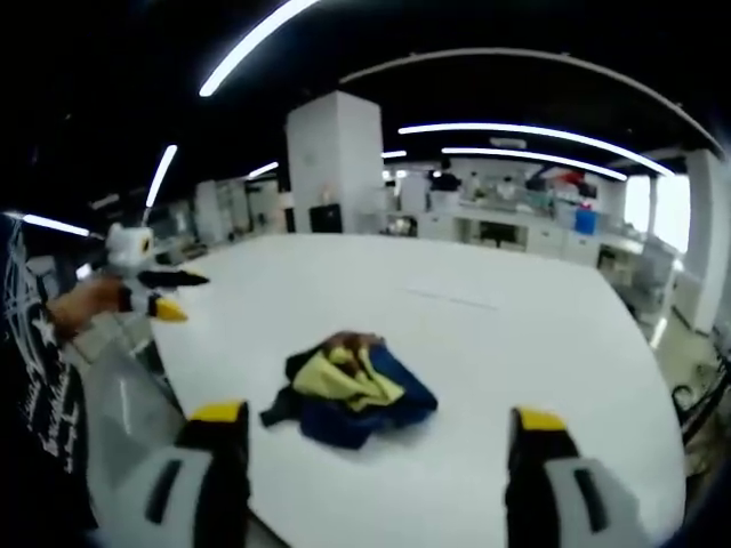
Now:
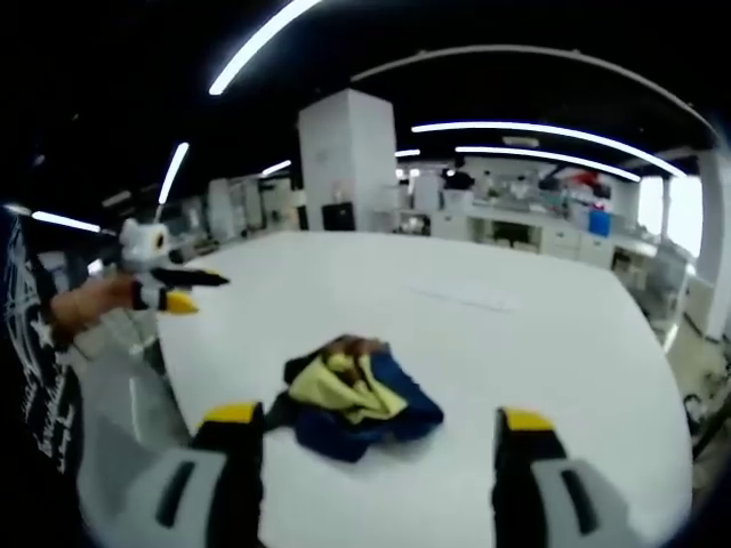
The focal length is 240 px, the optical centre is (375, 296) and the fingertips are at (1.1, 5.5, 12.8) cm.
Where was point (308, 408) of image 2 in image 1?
[313, 399]
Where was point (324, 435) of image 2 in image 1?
[328, 424]
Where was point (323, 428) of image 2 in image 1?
[328, 418]
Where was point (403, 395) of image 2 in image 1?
[400, 383]
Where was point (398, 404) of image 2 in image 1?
[395, 392]
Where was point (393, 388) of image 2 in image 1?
[390, 377]
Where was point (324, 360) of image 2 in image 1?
[326, 354]
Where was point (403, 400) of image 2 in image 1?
[400, 387]
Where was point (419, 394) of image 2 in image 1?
[415, 382]
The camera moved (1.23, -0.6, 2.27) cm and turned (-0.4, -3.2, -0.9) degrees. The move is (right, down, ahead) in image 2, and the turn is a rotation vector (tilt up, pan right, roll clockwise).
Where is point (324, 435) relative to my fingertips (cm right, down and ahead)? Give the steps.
In image 1: (328, 424)
Lens distortion: noticeable, but triangulation still works here
Without the rotation = (328, 424) rotated by (0.4, 3.2, 0.9) degrees = (340, 420)
Parallax in x = 340 - 324 = 16 px
Pixels from centre = 340 - 375 = -35 px
Depth = (focal length * move right - pixels from centre * move ahead) / parallax = (240 * 1.23 - (-35) * 2.27) / 16 = (295.2 - (-79.45)) / 16 = 374.65 / 16 = 23.4 cm
Right of the camera ~ -5.7 cm
Down from the camera ~ 15.7 cm
Offset = (right, down, depth) - fingertips = (-5.7, 15.7, 23.4) - (1.1, 5.5, 12.8) = (-6.8, 10.2, 10.6) cm
If I closed now, would that point be between the fingertips? no
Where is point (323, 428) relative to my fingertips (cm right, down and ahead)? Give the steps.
In image 1: (328, 418)
Lens distortion: noticeable, but triangulation still works here
Without the rotation = (328, 418) rotated by (0.4, 3.2, 0.9) degrees = (340, 414)
Parallax in x = 340 - 323 = 17 px
Pixels from centre = 340 - 375 = -35 px
Depth = (focal length * move right - pixels from centre * move ahead) / parallax = (240 * 1.23 - (-35) * 2.27) / 17 = (295.2 - (-79.45)) / 17 = 374.65 / 17 = 22.0 cm
Right of the camera ~ -5.4 cm
Down from the camera ~ 13.8 cm
Offset = (right, down, depth) - fingertips = (-5.4, 13.8, 22.0) - (1.1, 5.5, 12.8) = (-6.5, 8.3, 9.2) cm
If I closed now, would that point be between the fingertips? no
